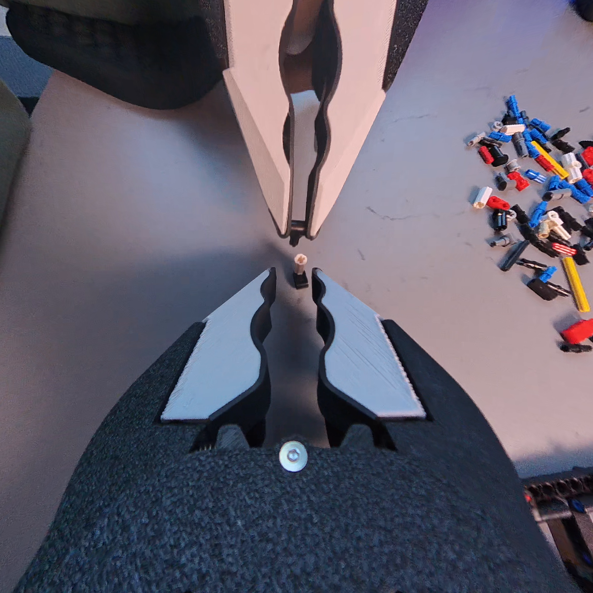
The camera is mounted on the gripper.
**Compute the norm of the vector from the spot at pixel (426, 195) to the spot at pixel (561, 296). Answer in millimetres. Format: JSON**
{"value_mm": 116}

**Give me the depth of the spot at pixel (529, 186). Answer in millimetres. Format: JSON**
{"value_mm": 199}

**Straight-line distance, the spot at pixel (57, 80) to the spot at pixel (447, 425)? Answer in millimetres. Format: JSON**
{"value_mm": 341}

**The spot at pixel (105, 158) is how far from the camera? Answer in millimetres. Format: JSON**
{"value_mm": 184}

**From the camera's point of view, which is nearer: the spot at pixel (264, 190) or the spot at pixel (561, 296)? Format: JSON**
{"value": "spot at pixel (264, 190)"}

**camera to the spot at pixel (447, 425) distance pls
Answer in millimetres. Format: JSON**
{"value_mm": 62}

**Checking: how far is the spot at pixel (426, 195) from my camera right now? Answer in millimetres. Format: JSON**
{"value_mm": 192}

